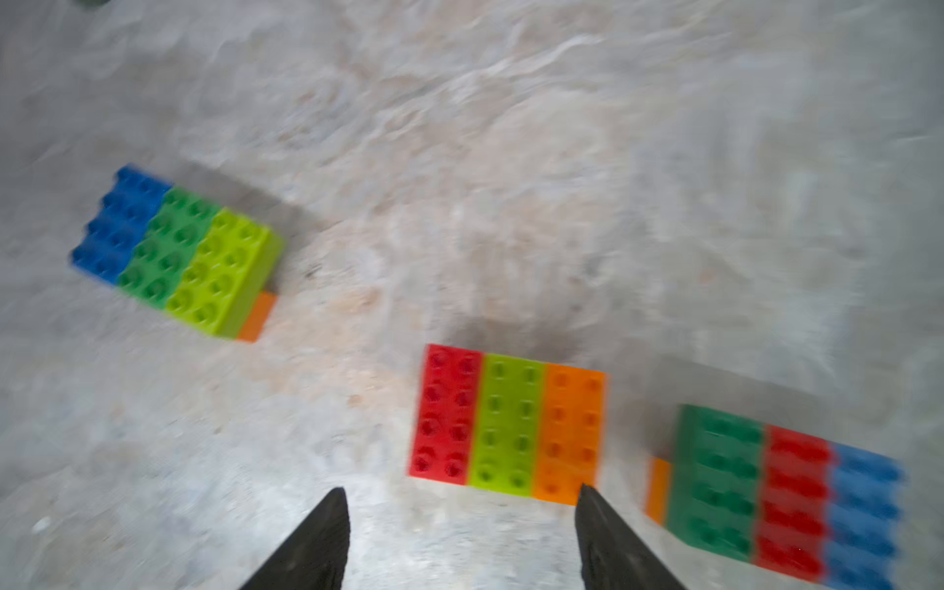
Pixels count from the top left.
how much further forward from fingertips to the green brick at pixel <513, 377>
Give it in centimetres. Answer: approx. 7.7 centimetres
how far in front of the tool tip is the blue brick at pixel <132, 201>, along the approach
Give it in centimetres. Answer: approx. 14.9 centimetres
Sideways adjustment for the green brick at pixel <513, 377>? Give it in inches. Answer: right 1.1 inches
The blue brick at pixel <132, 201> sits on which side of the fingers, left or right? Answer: left
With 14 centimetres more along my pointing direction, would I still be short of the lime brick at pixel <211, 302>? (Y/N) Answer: N
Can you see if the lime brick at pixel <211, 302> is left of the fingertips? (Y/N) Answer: Y
